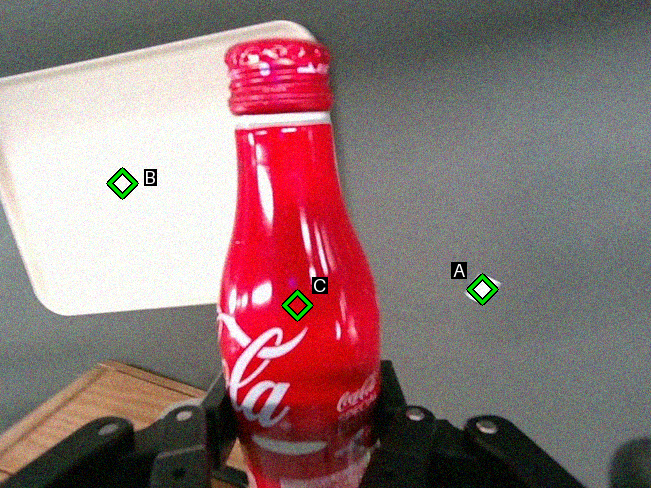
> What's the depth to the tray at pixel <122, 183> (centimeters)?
42.3 cm
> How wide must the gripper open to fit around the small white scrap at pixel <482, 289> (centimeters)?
2.8 cm
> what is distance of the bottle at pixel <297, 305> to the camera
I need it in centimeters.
9.0 cm
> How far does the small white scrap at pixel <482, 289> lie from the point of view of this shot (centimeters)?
39.8 cm
